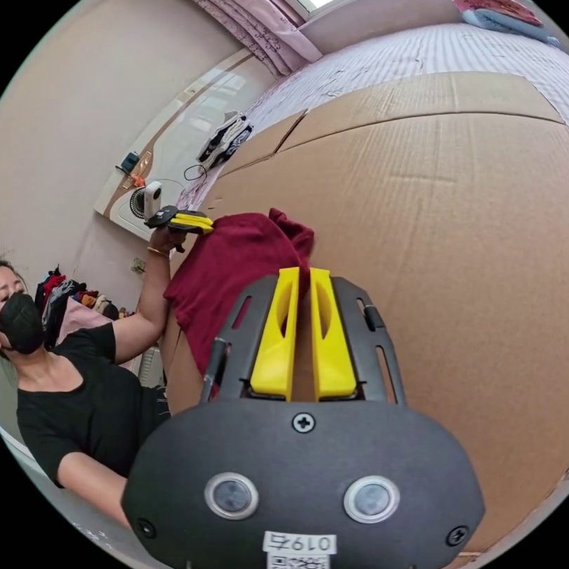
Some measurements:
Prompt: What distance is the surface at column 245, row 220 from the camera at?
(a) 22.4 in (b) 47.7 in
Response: a

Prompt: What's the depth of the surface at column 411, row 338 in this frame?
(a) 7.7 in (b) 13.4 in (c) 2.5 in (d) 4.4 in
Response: a

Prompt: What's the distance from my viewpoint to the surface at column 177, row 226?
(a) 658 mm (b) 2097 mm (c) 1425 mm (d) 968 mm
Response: a

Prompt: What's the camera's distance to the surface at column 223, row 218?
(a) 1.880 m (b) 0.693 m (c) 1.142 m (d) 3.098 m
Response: b

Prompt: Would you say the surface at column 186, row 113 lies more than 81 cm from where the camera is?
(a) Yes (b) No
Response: a

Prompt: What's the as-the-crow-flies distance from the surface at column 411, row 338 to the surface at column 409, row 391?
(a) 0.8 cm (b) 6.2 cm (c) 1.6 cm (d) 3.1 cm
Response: b

